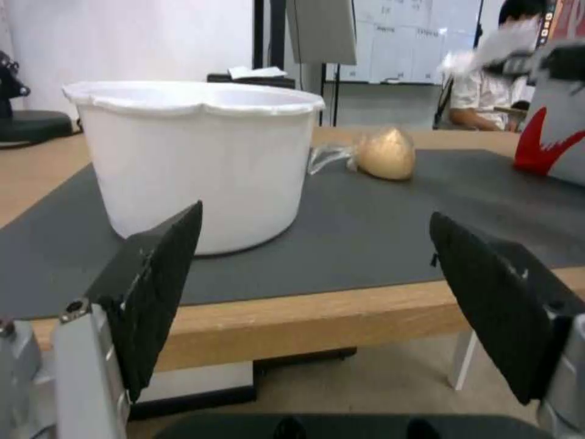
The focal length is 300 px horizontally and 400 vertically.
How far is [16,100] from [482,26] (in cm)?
367.0

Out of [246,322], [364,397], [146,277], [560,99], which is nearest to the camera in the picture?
[146,277]

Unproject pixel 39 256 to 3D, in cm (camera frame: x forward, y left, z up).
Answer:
(23.6, 20.4, -2.3)

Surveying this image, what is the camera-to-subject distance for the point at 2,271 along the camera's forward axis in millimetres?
218

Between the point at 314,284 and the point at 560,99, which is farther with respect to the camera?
the point at 560,99

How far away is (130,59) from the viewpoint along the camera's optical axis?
0.71 m

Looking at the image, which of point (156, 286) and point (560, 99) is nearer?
point (156, 286)

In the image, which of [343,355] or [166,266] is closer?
[166,266]

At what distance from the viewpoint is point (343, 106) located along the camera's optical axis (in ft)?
10.07

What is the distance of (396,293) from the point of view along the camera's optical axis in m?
0.23

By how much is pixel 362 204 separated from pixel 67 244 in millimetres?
303

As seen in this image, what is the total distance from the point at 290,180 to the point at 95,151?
156mm

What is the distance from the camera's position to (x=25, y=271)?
0.722ft

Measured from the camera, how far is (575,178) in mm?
469

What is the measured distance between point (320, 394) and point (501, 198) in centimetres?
89.8

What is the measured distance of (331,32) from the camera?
1759 mm

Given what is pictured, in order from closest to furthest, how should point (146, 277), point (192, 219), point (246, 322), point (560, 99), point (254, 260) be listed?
point (146, 277) < point (192, 219) < point (246, 322) < point (254, 260) < point (560, 99)

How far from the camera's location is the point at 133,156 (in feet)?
0.69

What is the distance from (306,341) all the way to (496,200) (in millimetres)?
340

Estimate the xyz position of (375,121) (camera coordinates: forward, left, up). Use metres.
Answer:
(3.149, -0.900, 0.781)

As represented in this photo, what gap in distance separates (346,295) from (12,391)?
191mm

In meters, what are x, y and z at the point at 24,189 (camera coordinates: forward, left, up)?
(0.344, 0.316, 0.025)

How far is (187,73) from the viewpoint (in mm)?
739
